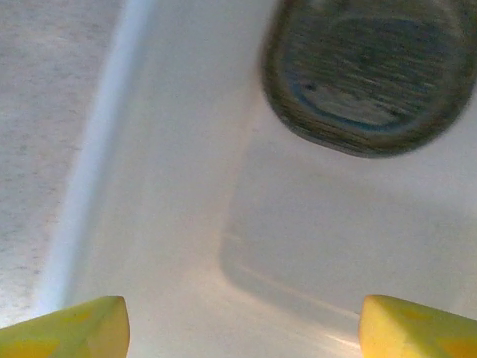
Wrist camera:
Determine whether the dark plates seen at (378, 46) is positioned to the right of the gripper in the frame. Return a boolean. Answer: True
Please report the up or down distance, in the wrist camera image, between the gripper's pointing line and the dark plates. Answer: 0.027 m up.
How much more forward travel do the fingers need to be level with the dark plates? Answer: 0.229 m.
